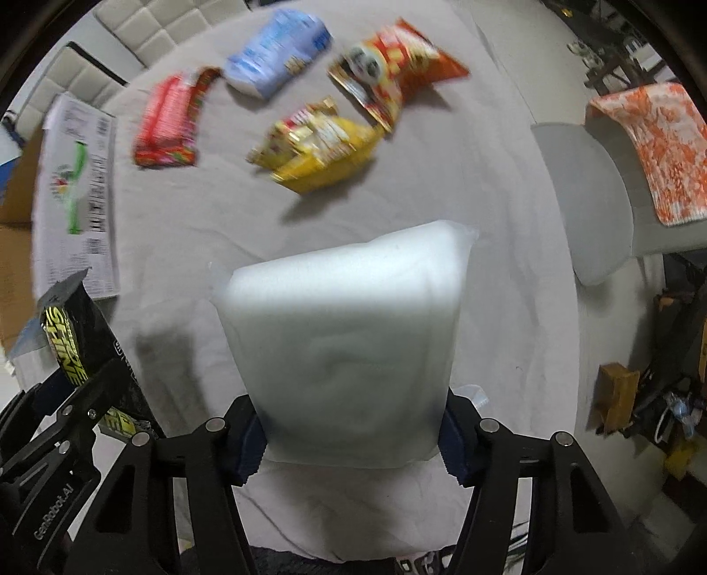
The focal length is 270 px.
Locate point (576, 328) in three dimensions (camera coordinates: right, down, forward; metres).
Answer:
(0.198, 0.025, 0.177)

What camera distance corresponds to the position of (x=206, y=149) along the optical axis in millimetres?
192

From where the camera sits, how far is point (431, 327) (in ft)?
0.247

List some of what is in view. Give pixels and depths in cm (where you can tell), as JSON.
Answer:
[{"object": "orange patterned cloth", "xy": [658, 150]}, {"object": "orange-red snack bag", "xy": [397, 74], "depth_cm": 14.7}, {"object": "white soft pack", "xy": [348, 345], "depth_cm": 7.6}]

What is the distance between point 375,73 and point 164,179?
8.28 inches

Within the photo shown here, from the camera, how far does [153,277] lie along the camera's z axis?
0.205 meters

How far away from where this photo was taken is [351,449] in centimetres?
9.0

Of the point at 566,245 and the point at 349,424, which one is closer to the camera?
the point at 349,424

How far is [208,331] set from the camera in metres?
0.203

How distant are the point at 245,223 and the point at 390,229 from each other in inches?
4.34

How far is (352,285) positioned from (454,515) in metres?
0.278

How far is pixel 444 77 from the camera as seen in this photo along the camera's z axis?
0.148 meters

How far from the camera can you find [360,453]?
0.297 feet

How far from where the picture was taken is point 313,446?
0.296 ft

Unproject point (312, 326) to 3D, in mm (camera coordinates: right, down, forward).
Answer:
(-11, 7, 76)

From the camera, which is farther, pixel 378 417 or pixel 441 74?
pixel 441 74

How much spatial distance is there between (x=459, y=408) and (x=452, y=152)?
7.05 inches

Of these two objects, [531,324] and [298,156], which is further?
[531,324]
